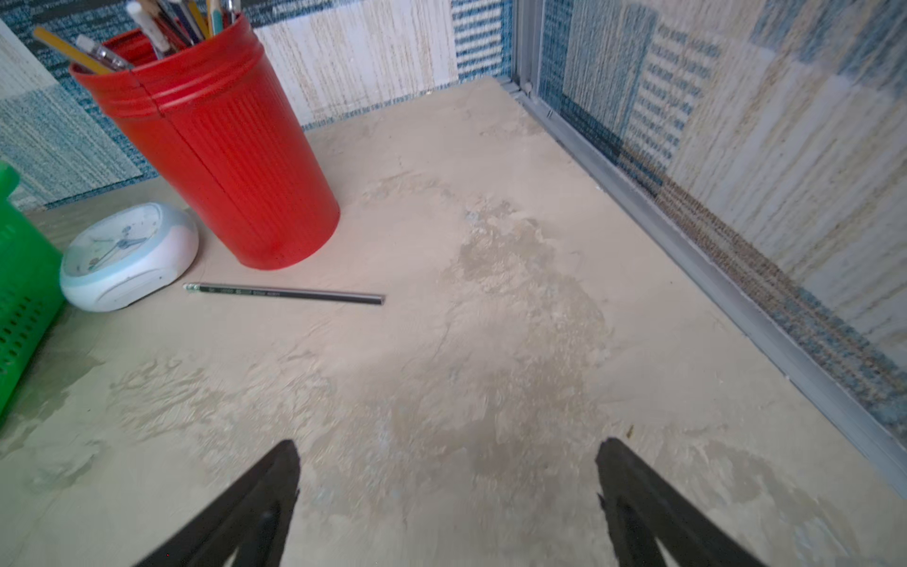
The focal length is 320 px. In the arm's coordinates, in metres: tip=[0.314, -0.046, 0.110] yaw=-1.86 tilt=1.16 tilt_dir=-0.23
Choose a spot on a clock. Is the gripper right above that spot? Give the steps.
Clock: pixel (133, 251)
Going straight down, the gripper lands at: (475, 509)
Gap right in the image ≈ -0.285 m
Gap up in the image ≈ 0.171 m
Image right, in the arm's axes = (cos(yaw), sin(yaw)) = (cos(-1.86), sin(-1.86)) = (-0.285, -0.958)
Image up, in the arm's axes = (-sin(yaw), cos(yaw)) = (0.958, -0.285)
Move = gap right × image right + gap up × image up = -0.285 × (-0.285, -0.958) + 0.171 × (0.958, -0.285) = (0.245, 0.224) m
Goal = tip + move = (0.314, -0.046) + (0.245, 0.224) = (0.559, 0.178) m
Length of the move = √(0.245² + 0.224²) = 0.332 m
Lined up (within 0.02 m)? 0.332 ≥ 0.02, so no
